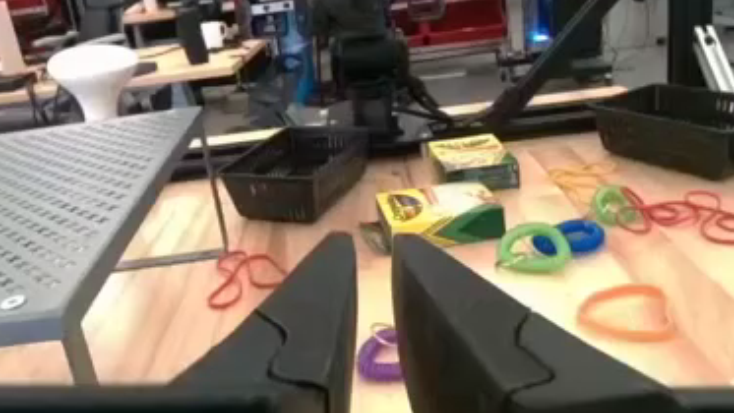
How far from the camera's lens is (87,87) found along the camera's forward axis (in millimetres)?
645

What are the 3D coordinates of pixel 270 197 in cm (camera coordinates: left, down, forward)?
(9.6, -1.0, 62.4)

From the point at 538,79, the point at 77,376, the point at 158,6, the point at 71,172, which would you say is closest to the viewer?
the point at 77,376

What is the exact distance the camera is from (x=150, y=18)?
3.213m

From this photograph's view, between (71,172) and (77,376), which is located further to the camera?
(71,172)

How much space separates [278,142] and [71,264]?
51.7cm

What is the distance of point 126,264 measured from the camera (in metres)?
0.580

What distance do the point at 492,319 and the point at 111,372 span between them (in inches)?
16.43

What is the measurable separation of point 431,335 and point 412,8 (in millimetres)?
578

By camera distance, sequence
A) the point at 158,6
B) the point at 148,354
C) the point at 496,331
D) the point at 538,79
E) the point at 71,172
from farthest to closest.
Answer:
the point at 158,6 > the point at 538,79 > the point at 148,354 > the point at 71,172 > the point at 496,331

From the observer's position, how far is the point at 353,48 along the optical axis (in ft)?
2.323

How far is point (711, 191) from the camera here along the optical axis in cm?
58.2

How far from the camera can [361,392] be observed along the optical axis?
0.391 m

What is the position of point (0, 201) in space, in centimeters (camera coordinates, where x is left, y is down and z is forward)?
(21.5, -0.3, 35.8)

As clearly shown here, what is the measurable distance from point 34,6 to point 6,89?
1.898 m

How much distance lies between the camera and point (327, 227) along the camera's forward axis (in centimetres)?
60.7

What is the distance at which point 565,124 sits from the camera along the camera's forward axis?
0.768m

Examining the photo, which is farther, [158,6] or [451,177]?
[158,6]

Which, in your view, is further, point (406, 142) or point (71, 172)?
point (406, 142)

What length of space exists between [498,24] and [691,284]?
3.539 metres

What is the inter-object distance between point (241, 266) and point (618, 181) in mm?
365

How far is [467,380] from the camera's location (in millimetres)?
72

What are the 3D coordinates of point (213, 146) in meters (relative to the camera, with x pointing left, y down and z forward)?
(0.205, -0.080, 0.831)
